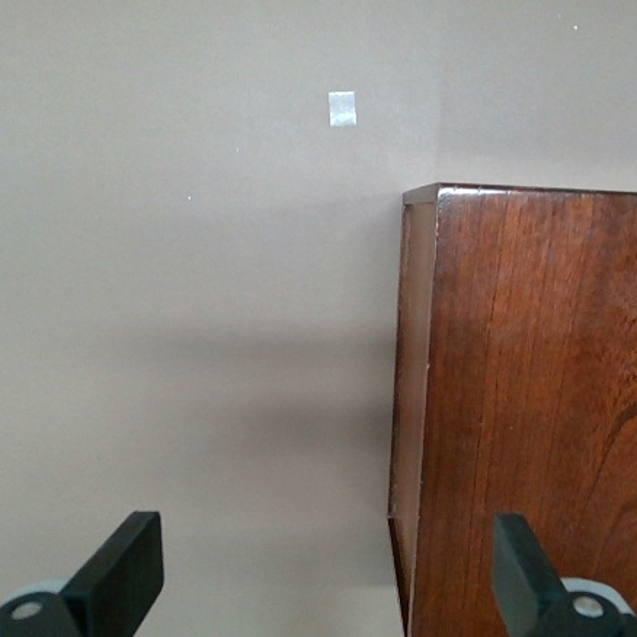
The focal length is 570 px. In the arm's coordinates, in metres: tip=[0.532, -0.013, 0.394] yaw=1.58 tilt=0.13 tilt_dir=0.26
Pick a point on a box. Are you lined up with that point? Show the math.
Box: at (607, 399)
Going straight down, the gripper lands at: (340, 297)
Gap right in the picture ≈ 0.174 m
Gap up in the picture ≈ -0.035 m
Picture right, in the arm's axes = (cos(yaw), sin(yaw)) = (cos(1.58), sin(1.58)) = (-0.009, 1.000)
Picture up, in the arm's axes = (-sin(yaw), cos(yaw)) = (-1.000, -0.009)
Move = gap right × picture right + gap up × picture up = 0.174 × (-0.009, 1.000) + (-0.035) × (-1.000, -0.009) = (0.033, 0.174) m
Target = tip + move = (0.532, -0.013) + (0.033, 0.174) = (0.565, 0.161) m
Distance to move = √(0.033² + 0.174²) = 0.177 m
Lined up (within 0.02 m)? 0.177 ≥ 0.02, so no
